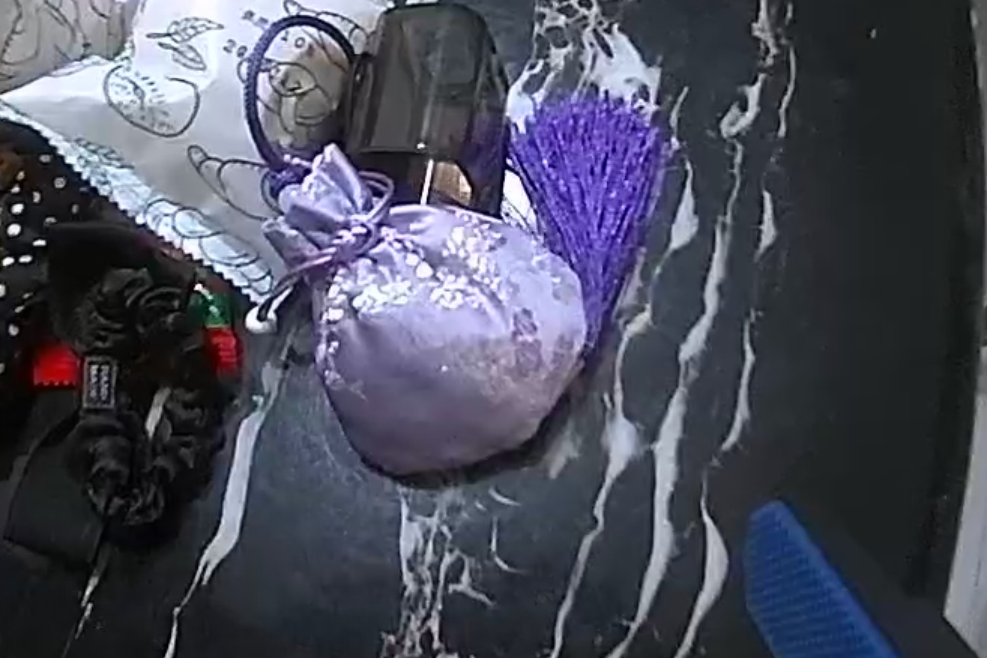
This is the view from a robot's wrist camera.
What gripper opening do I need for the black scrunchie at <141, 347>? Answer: Maybe 3.7 cm.
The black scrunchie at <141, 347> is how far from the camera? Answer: 22.9 cm from the camera.
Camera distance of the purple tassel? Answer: Somewhere near 24.7 cm.
